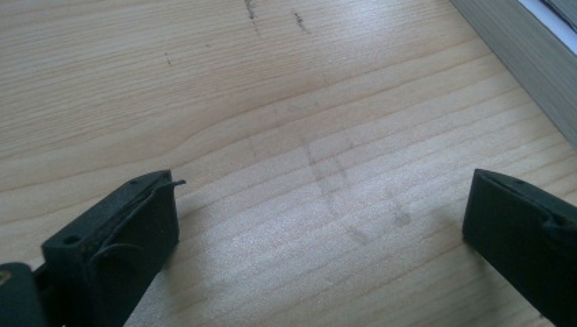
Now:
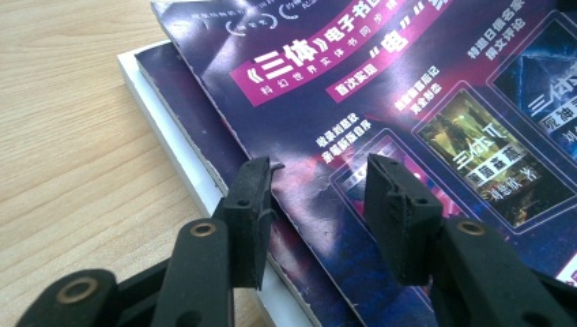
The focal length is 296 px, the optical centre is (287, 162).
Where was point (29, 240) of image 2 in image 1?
[384, 121]
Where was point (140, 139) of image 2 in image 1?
[470, 43]
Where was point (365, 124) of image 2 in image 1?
out of view
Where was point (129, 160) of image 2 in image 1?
[464, 62]
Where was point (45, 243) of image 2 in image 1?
[399, 127]
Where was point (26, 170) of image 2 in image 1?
[362, 55]
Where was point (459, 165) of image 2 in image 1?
out of view
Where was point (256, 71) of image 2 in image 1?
out of view
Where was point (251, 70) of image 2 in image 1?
out of view
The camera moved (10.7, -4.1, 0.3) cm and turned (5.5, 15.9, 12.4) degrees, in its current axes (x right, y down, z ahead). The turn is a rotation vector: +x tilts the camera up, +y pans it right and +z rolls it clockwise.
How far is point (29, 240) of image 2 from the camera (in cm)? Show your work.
In image 1: (384, 121)
Lens distortion: small
Corrected for the turn = (384, 121) rotated by (-5.5, -15.9, -12.4) degrees = (291, 141)
Shift in x = 291 - 29 = 262 px
Pixels from centre = 291 - 287 = 4 px
Depth = (focal length × move right - pixels from centre × move ahead) / shift = (296 × 10.7 - 4 × 0.3) / 262 = (3167.2 - 1.2) / 262 = 3166 / 262 = 12.1 cm
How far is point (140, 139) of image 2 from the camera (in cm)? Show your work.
In image 1: (470, 43)
Lens distortion: small
Corrected for the turn = (470, 43) rotated by (-5.5, -15.9, -12.4) degrees = (346, 62)
Shift in x = 346 - 140 = 206 px
Pixels from centre = 346 - 287 = 59 px
Depth = (focal length × move right - pixels from centre × move ahead) / shift = (296 × 10.7 - 59 × 0.3) / 206 = (3167.2 - 17.7) / 206 = 3149.5 / 206 = 15.3 cm
